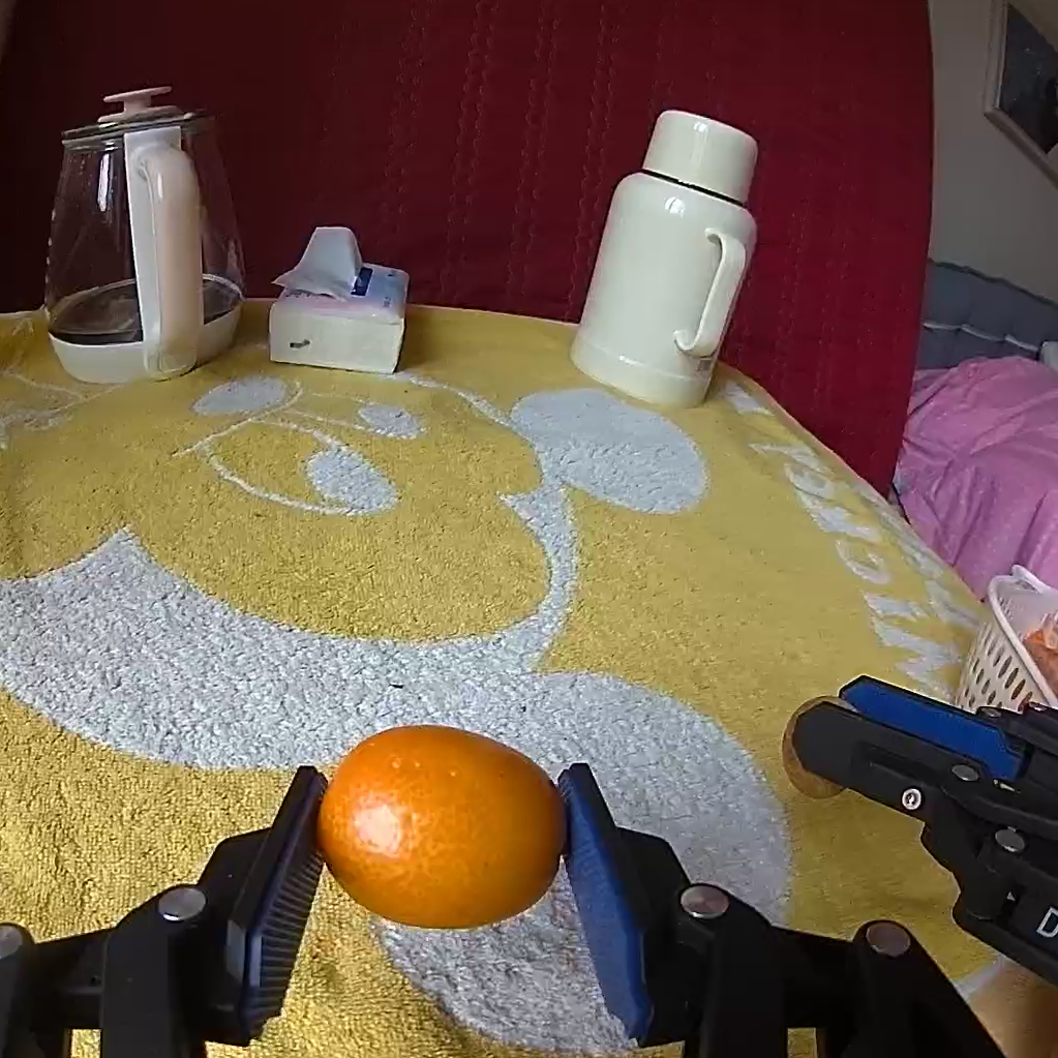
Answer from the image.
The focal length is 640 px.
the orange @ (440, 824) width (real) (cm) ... 4.3
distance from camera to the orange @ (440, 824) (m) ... 0.098
